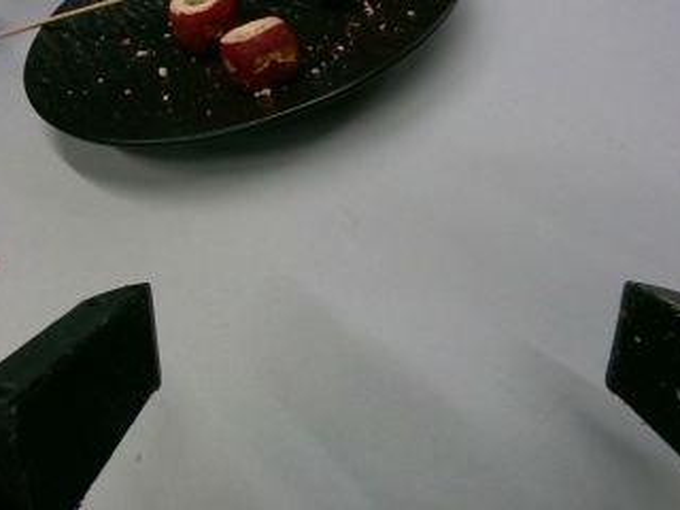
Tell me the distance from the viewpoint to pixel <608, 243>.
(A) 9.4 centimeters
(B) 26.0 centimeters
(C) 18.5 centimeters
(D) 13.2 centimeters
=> D
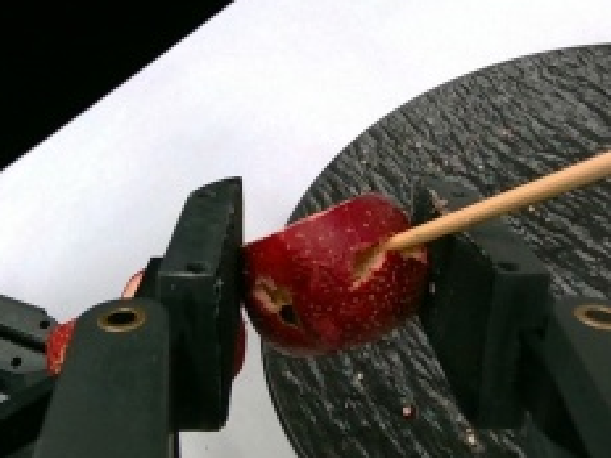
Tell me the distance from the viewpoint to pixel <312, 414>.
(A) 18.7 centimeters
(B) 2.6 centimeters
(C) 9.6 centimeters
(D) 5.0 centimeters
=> A
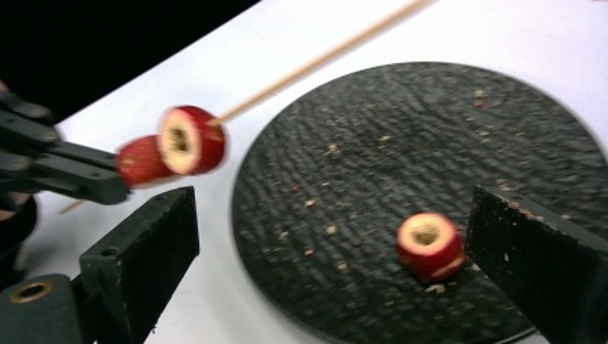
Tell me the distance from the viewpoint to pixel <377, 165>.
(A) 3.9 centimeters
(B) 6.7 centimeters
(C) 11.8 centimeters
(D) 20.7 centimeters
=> D
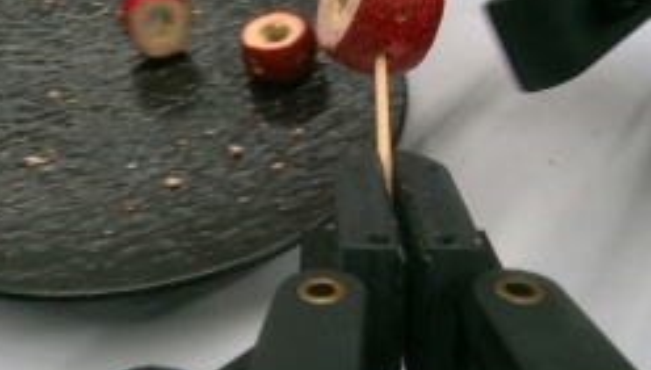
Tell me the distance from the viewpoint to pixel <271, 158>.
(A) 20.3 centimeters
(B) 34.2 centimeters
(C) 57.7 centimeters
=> A
